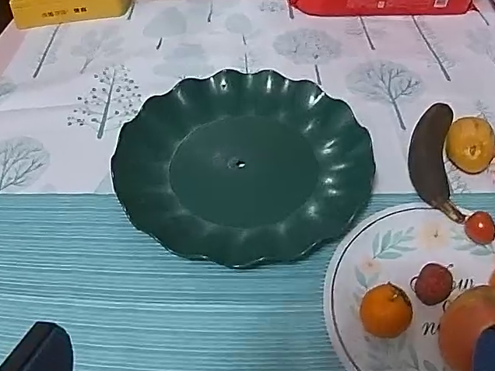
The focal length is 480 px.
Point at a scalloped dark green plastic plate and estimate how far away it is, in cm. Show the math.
Pixel: (233, 168)
Edge pixels: (114, 187), (371, 148)
Size in the image = sqrt((371 - 114)^2 + (187 - 148)^2) = 260 px
Actual size: about 24.0 cm
Distance from the camera = focal length * actual size / size in the image = 480 * 24.0 / 260 = 44.3 cm
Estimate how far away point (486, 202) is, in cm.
43.7
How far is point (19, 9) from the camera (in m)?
0.62
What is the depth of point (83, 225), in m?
0.41
